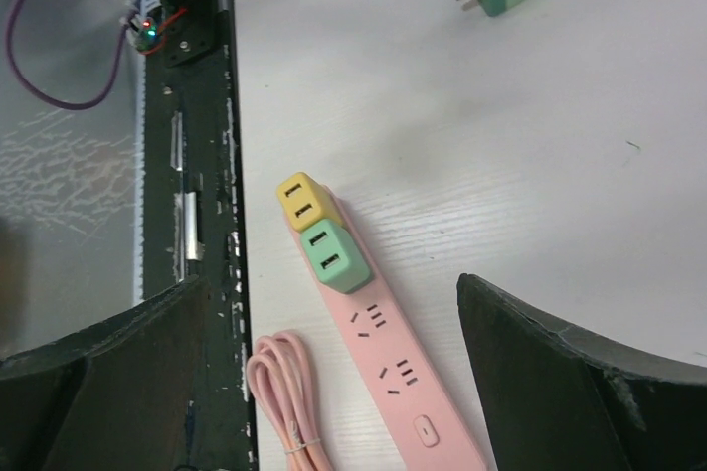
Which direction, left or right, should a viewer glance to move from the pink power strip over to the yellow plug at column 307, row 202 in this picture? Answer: Left.
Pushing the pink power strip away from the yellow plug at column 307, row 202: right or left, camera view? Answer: Right.
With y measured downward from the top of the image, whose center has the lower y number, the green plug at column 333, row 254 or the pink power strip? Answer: The green plug.
